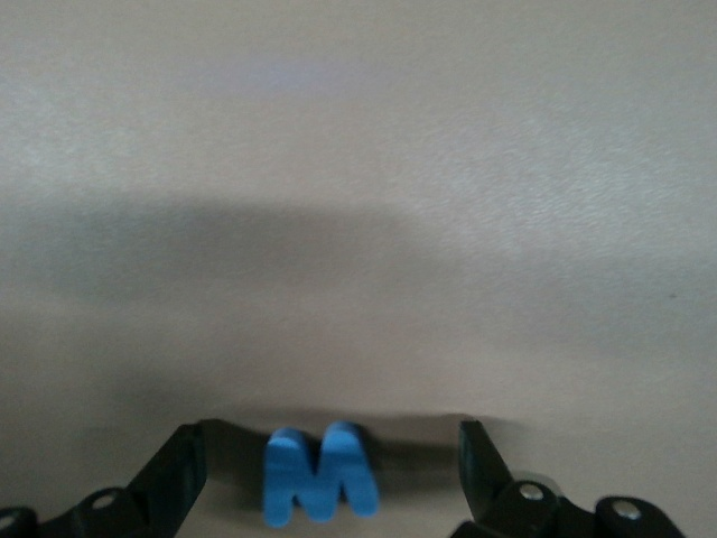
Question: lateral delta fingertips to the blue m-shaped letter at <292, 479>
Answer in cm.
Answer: 1.2 centimeters left

